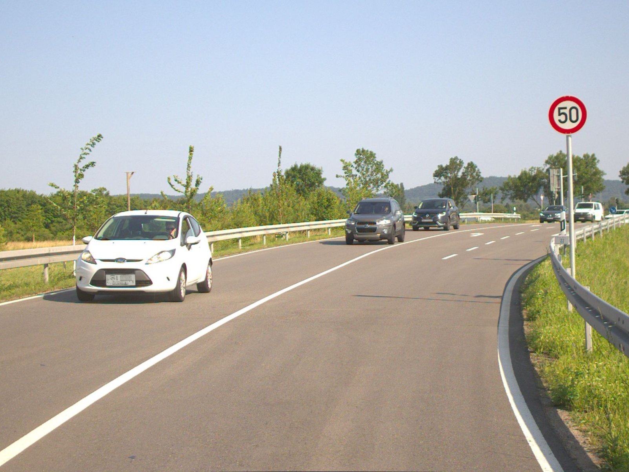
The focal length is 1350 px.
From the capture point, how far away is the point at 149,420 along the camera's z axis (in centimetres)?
961

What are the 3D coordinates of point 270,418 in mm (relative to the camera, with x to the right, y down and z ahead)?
(-317, 1301, 9686)

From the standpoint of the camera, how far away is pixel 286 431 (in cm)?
928

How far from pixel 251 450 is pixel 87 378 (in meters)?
3.79

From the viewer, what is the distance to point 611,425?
9.48m

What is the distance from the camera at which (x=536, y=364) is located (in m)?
13.3

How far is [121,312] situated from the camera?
18.9m

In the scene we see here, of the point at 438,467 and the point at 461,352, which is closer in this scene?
the point at 438,467

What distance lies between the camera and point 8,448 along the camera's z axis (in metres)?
8.33

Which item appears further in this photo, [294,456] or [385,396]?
[385,396]

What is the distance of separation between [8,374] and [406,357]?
4025mm

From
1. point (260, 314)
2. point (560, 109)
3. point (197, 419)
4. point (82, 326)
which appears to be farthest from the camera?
point (560, 109)

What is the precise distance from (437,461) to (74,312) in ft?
37.5

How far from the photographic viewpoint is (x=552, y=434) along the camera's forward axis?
30.2ft

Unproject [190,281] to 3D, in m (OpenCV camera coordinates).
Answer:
(-1.99, 0.72, 21.62)

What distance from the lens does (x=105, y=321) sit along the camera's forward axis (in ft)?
57.3

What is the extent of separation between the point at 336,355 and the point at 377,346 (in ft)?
2.92

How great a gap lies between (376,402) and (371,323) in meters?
6.73

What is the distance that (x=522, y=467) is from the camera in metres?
8.00

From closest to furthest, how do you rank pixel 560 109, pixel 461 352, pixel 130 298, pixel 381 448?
1. pixel 381 448
2. pixel 461 352
3. pixel 560 109
4. pixel 130 298

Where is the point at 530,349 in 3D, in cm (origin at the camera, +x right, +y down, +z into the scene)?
(235, 122, 1465)

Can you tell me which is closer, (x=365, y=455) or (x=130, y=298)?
(x=365, y=455)

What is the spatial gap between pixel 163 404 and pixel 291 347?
14.3 ft
